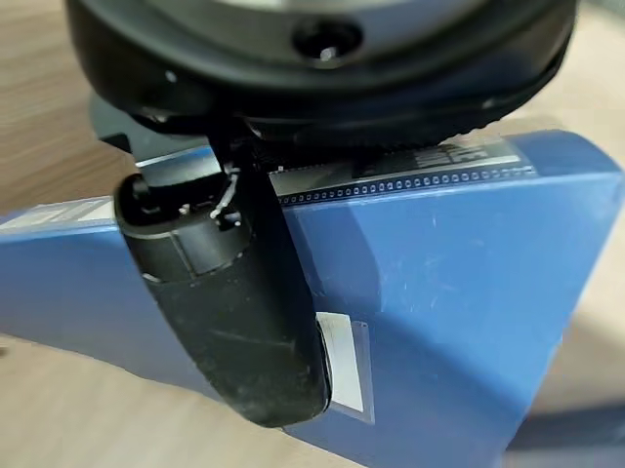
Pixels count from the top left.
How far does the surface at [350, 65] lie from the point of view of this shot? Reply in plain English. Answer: Approximately 0.044 metres.
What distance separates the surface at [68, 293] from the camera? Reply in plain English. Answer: The camera is 0.134 metres from the surface at [68, 293].
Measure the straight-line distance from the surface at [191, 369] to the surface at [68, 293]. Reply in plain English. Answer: I'd say 0.070 metres.
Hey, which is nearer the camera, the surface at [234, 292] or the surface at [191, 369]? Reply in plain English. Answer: The surface at [234, 292] is in front.
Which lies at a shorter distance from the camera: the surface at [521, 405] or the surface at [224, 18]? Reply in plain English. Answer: The surface at [224, 18] sits closer.
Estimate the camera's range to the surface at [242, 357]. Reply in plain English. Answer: The depth is 0.067 metres.
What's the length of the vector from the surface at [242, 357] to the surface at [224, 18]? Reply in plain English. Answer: That's roughly 0.063 metres.
